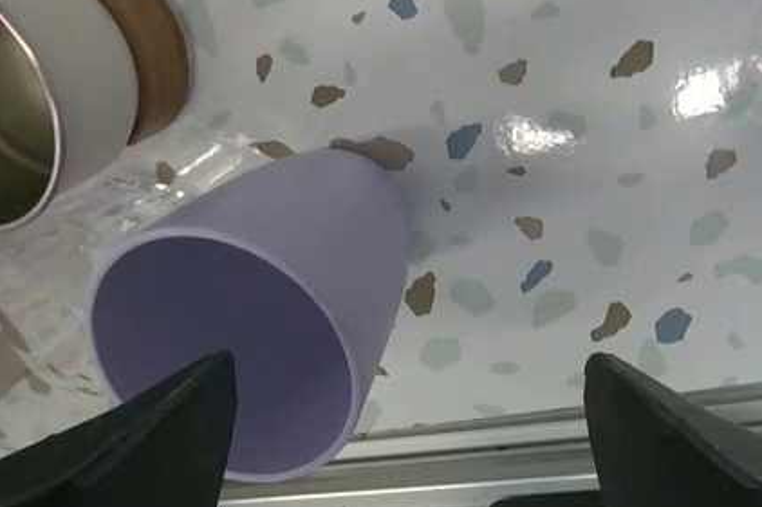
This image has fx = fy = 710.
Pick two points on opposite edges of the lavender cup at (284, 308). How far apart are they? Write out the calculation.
Real span ~ 6.4 cm
Opposite edges: (161, 219), (372, 371)
Span in the image = sqrt((372 - 161)**2 + (371 - 219)**2) = 260 px
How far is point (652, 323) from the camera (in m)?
0.266
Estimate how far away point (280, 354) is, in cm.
23.0
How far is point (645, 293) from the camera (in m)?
0.261
